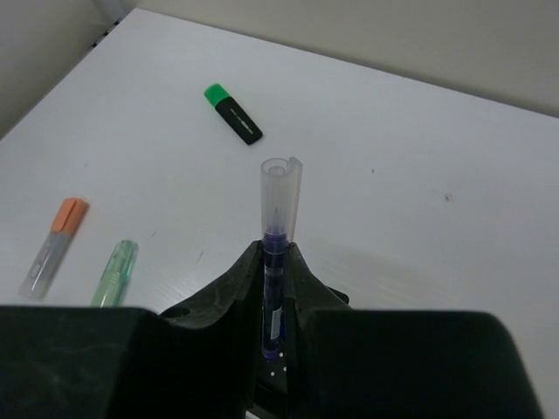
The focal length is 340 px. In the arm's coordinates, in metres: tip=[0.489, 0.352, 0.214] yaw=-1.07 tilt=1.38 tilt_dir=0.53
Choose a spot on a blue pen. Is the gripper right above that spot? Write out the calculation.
Blue pen: at (282, 226)
Where the gripper would land: (273, 251)
Offset right in the picture ≈ 0.006 m
Offset up in the picture ≈ 0.006 m
Picture right, in the arm's axes = (cos(yaw), sin(yaw)) = (cos(-1.07), sin(-1.07)) = (0.480, -0.877)
Picture up, in the arm's axes = (-sin(yaw), cos(yaw)) = (0.877, 0.480)
Move = offset right * picture right + offset up * picture up = 0.006 * (0.480, -0.877) + 0.006 * (0.877, 0.480) = (0.008, -0.002) m
Goal = tip + move = (0.489, 0.352) + (0.008, -0.002) = (0.497, 0.350) m
Distance to move = sqrt(0.008^2 + (-0.002)^2) = 0.008 m
Lined up (within 0.02 m)? 0.008 < 0.02, so yes
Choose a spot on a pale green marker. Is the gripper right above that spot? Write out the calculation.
Pale green marker: at (109, 292)
Where the gripper would land: (273, 251)
Offset right in the picture ≈ -0.204 m
Offset up in the picture ≈ 0.037 m, ignoring height (the point only appears below the landing spot because of the viewpoint)
Picture right, in the arm's axes = (cos(yaw), sin(yaw)) = (cos(-1.07), sin(-1.07)) = (0.480, -0.877)
Picture up, in the arm's axes = (-sin(yaw), cos(yaw)) = (0.877, 0.480)
Move = offset right * picture right + offset up * picture up = -0.204 * (0.480, -0.877) + 0.037 * (0.877, 0.480) = (-0.065, 0.197) m
Goal = tip + move = (0.489, 0.352) + (-0.065, 0.197) = (0.424, 0.549) m
Distance to move = sqrt((-0.065)^2 + 0.197^2) = 0.207 m
Lined up (within 0.02 m)? 0.207 >= 0.02, so no
